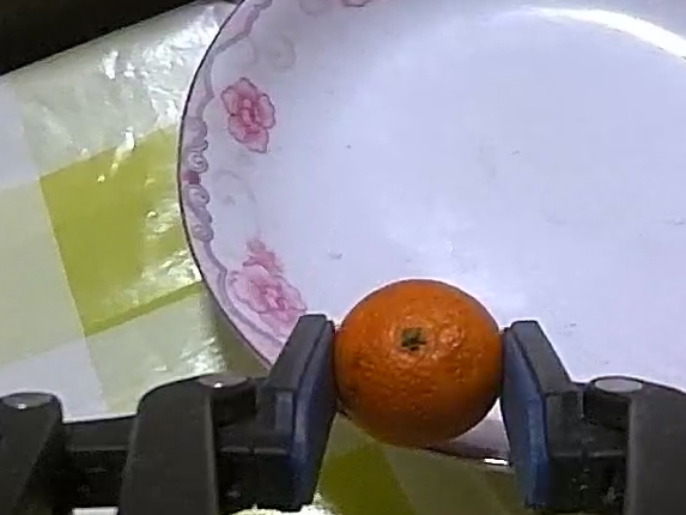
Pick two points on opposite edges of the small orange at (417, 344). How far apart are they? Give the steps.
True size ≈ 3.0 cm
Edges: (417, 279), (417, 446)
Apparent size = 446 - 279 = 167 px
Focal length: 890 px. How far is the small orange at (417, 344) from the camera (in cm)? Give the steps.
Distance from the camera = focal length × true size / apparent size = 890 × 3.0 / 167 = 16.0 cm
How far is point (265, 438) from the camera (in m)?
0.11
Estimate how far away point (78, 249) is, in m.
0.23
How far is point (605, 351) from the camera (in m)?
0.20
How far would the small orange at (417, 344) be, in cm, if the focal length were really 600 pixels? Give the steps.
Distance from the camera = focal length × true size / apparent size = 600 × 3.0 / 167 = 10.8 cm
